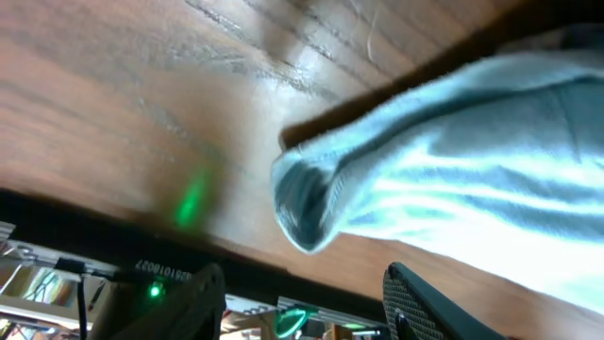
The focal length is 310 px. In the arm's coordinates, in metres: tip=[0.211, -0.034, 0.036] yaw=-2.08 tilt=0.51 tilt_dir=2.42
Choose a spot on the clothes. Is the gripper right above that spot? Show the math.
Clothes: at (311, 204)
Going straight down, the gripper lands at: (316, 164)
Gap right in the picture: about 0.000 m
Gap up in the picture: about -0.016 m
Picture right, in the arm's axes = (cos(yaw), sin(yaw)) = (cos(-2.08), sin(-2.08)) = (-0.487, -0.873)
Picture up, in the arm's axes = (-sin(yaw), cos(yaw)) = (0.873, -0.487)
Move = gap right * picture right + gap up * picture up = 0.000 * (-0.487, -0.873) + (-0.016) * (0.873, -0.487) = (-0.014, 0.008) m
Target = tip + move = (0.211, -0.034) + (-0.014, 0.008) = (0.197, -0.026) m
Distance to move = sqrt((-0.014)^2 + 0.008^2) = 0.016 m
Lined up (within 0.02 m)? 0.016 < 0.02, so yes
